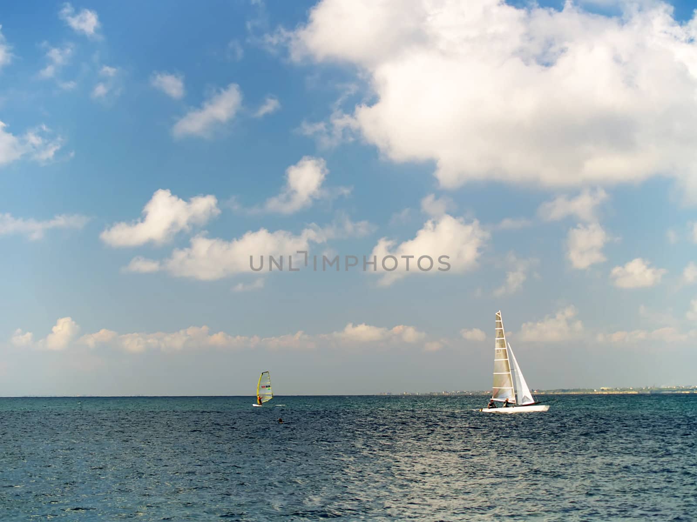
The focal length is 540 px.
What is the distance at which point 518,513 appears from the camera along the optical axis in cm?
3334

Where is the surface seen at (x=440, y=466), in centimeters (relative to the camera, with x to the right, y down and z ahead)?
(888, 1979, 5181)

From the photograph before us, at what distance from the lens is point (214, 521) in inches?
1273

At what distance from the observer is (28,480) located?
46125 mm

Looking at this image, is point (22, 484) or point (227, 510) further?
point (22, 484)

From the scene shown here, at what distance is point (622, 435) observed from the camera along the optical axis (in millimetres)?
78375

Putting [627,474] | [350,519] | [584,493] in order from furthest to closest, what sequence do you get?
[627,474] → [584,493] → [350,519]

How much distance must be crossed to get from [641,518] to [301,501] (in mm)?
21391

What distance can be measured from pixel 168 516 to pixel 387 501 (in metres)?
14.4

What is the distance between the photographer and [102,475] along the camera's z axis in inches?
1914

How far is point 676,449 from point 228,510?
5369cm

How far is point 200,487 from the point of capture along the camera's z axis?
4231 cm

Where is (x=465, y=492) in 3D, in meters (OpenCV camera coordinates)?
(8.63, 17.15, 39.84)

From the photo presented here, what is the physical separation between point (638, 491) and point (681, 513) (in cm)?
632

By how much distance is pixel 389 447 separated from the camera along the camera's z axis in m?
67.5

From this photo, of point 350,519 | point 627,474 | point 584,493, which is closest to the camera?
point 350,519

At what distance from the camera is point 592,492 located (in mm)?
38875

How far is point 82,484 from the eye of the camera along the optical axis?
1743 inches

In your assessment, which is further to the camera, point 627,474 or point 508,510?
point 627,474

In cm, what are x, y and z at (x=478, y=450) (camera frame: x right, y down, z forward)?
(1520, 2226, 6309)

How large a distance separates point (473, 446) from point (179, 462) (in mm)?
35013

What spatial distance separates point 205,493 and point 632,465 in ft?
127

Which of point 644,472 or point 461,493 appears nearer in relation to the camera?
point 461,493
